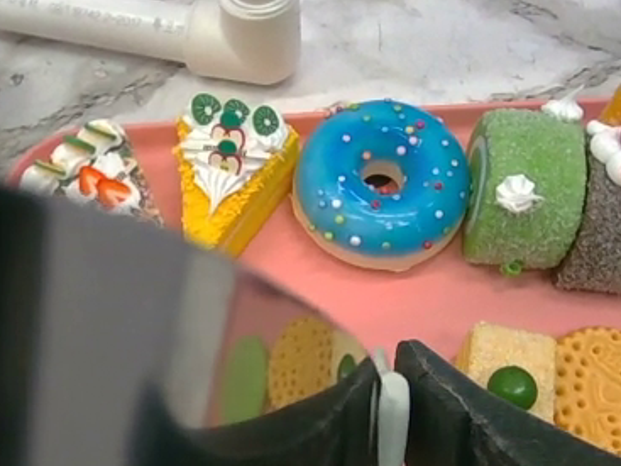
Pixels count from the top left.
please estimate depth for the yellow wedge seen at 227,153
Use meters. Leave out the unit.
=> 0.24
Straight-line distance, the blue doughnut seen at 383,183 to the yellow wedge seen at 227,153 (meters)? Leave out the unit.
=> 0.07
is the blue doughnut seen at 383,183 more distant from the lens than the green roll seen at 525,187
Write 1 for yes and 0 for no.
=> 1
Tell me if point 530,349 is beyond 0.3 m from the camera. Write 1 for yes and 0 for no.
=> 0
